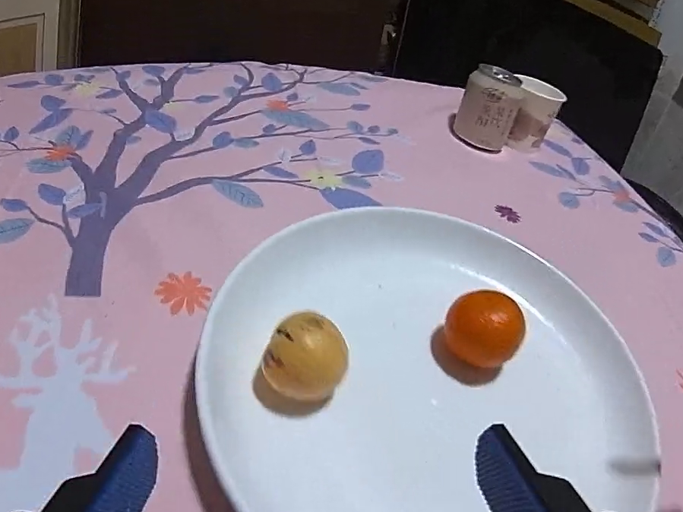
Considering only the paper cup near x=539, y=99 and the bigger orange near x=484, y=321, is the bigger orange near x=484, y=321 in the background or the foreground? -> the foreground
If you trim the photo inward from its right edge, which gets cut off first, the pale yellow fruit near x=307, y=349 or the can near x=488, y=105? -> the can
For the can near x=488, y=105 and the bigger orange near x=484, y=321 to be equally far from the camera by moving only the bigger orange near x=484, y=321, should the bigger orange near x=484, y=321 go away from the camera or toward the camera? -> away from the camera
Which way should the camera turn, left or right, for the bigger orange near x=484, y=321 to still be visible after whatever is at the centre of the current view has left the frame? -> right
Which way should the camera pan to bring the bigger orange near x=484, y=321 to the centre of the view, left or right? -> right
